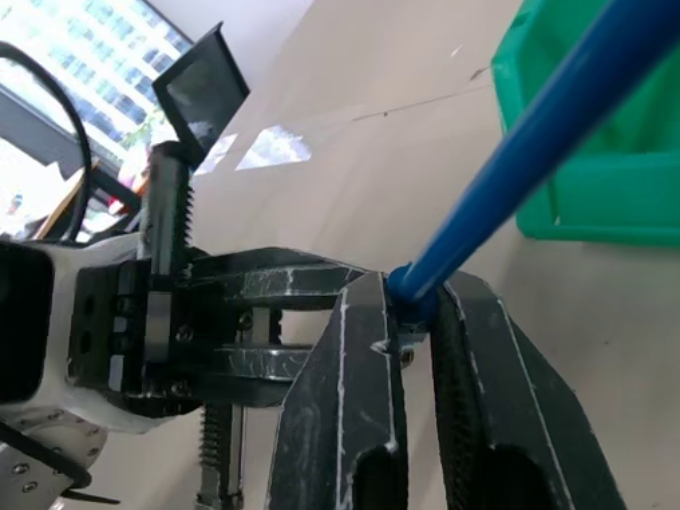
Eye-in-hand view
1. Could you estimate how far the point at (x=420, y=121) is from the camera?
about 33.2 centimeters
2. Between the point at (x=260, y=229) and the point at (x=89, y=329), which is nearer the lens?
the point at (x=89, y=329)
3. Quick one: depth of the point at (x=380, y=98)?
about 39.4 centimeters
4. The point at (x=0, y=388) is how far from the camera?
about 13.2 centimeters
5. What is the distance between the camera and the point at (x=339, y=308)?
about 7.9 centimeters
6. Quick sanity check: the point at (x=228, y=485) more than 42 centimeters out from the camera?
no
7. Measure the straight-line distance from the point at (x=0, y=388) to the point at (x=260, y=229).
about 28.9 centimeters
